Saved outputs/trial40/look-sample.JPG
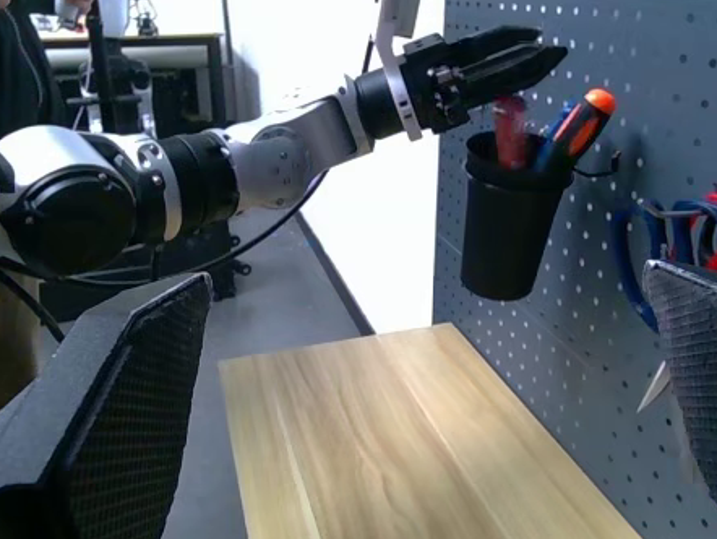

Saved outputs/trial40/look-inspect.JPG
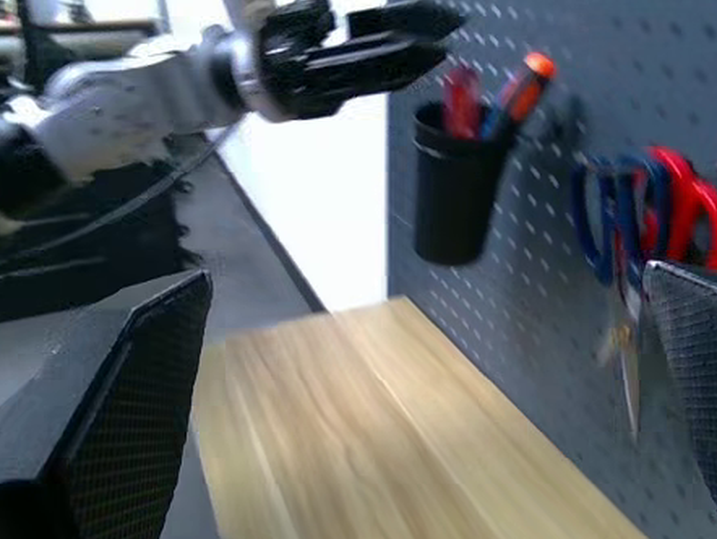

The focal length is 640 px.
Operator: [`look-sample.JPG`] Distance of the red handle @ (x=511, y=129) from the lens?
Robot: 43.3 cm
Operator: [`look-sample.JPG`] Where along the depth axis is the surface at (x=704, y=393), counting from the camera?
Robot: 8.8 cm
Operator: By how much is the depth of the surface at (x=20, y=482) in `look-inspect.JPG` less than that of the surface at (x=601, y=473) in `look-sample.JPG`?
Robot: 49.3 cm
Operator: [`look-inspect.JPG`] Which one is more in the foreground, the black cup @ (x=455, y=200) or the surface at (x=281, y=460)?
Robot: The black cup @ (x=455, y=200)
